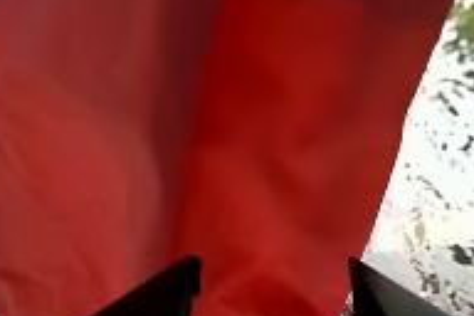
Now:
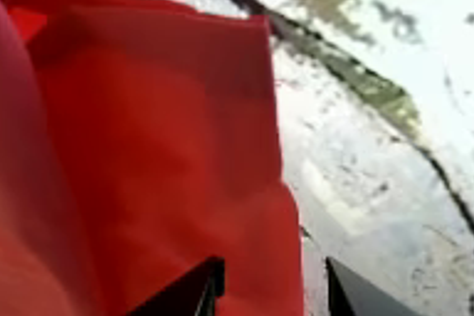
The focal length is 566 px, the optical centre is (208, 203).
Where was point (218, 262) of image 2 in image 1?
on the gripper
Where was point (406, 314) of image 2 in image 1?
on the gripper
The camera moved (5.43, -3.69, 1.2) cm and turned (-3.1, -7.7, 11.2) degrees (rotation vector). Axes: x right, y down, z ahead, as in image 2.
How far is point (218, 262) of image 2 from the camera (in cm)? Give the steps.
Match in image 1: it moves with the camera, so can't triangulate
Depth by eye ≈ 16.3 cm
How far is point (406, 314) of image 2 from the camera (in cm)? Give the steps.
Match in image 1: it moves with the camera, so can't triangulate
Depth by eye ≈ 12.5 cm
